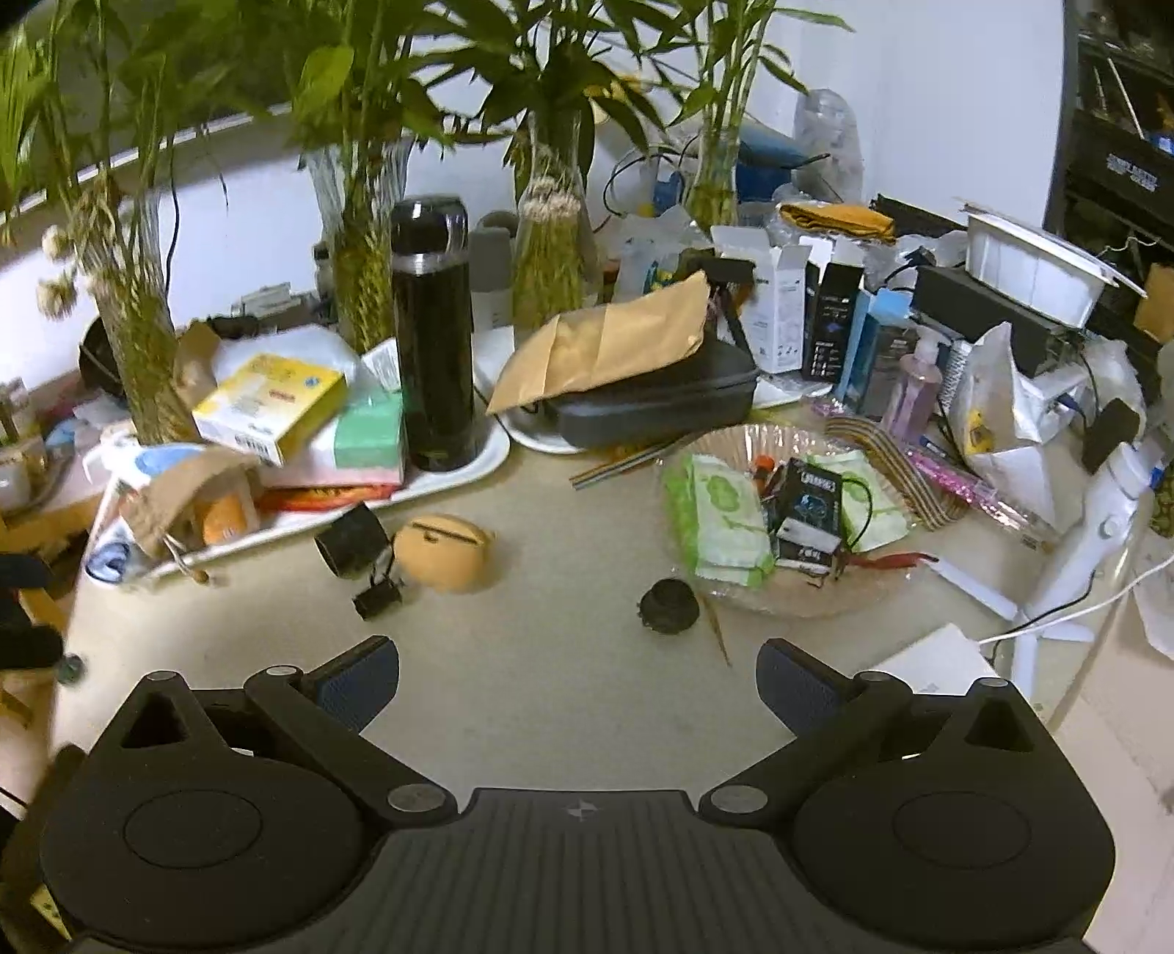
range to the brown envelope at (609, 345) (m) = 0.45
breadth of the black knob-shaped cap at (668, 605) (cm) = 4
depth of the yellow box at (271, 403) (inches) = 16
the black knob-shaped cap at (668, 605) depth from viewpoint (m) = 0.36
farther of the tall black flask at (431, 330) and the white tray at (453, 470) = white tray
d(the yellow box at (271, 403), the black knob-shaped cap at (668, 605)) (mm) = 351
